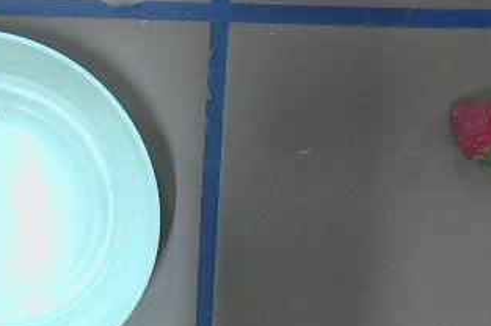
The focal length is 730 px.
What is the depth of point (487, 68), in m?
0.390
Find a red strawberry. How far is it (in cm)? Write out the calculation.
Pixel: (487, 126)
Endpoints: (484, 104), (484, 165)
Span in pixels = 165 - 104 = 61 px
Real span ~ 3.2 cm
Depth = focal length * real span / span in pixels = 730 * 3.2 / 61 = 38.3 cm
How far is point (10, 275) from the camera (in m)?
0.426
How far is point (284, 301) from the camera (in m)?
0.431
